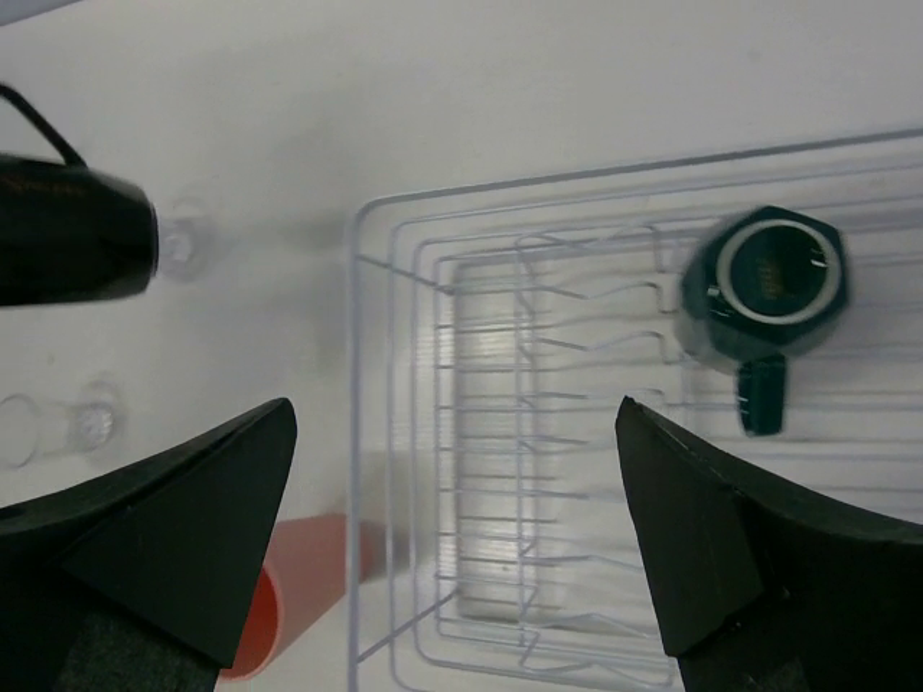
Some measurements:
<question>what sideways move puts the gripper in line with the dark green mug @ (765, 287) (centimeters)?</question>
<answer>Looks like 13.3 cm right.</answer>
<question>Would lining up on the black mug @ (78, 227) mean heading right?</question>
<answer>Nope.</answer>
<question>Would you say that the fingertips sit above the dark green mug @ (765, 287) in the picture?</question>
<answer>Nope.</answer>
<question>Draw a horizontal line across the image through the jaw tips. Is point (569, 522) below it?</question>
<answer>Yep.</answer>
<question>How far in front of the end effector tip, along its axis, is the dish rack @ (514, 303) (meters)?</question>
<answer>0.215 m from the fingertips.</answer>
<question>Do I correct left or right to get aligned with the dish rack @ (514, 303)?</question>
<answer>Confirmed: right.</answer>
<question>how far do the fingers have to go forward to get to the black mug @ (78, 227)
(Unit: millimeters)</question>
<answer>Estimated 153 mm.</answer>
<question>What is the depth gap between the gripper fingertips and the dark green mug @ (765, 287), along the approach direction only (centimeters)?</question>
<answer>9.8 cm more.</answer>
